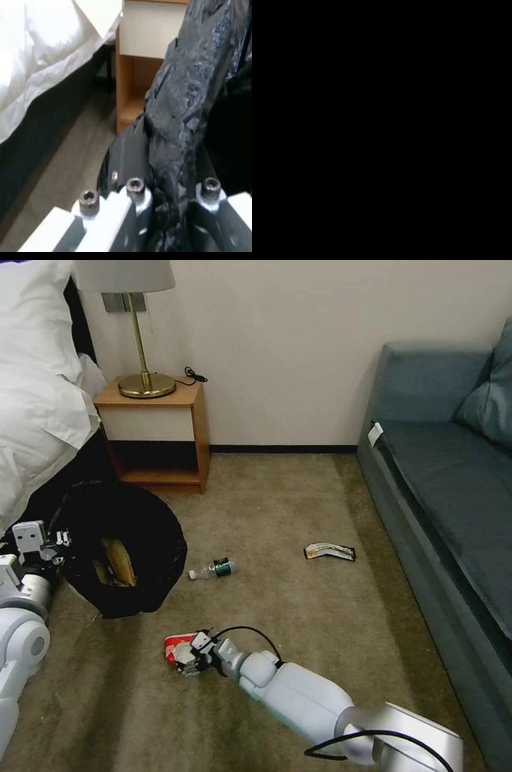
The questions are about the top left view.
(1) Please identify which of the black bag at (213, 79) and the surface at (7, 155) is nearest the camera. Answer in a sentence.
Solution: The black bag at (213, 79) is in front.
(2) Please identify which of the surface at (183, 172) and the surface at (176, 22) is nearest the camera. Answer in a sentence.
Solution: The surface at (183, 172) is in front.
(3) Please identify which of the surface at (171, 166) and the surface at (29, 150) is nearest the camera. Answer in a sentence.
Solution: The surface at (171, 166) is in front.
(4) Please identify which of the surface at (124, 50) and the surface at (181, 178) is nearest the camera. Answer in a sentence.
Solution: The surface at (181, 178) is in front.
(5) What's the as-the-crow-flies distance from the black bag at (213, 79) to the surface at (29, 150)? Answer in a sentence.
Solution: I'd say 522 mm.
